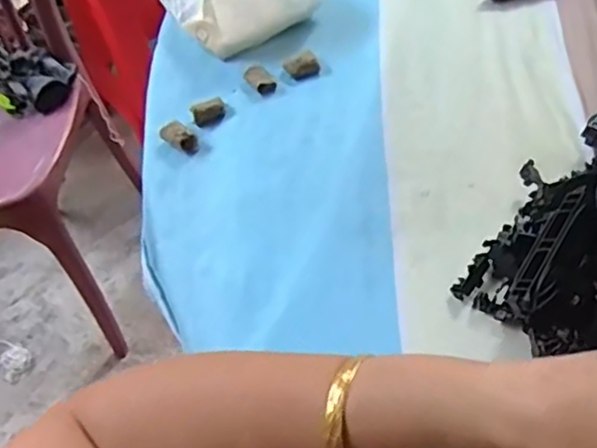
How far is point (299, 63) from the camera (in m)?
0.48
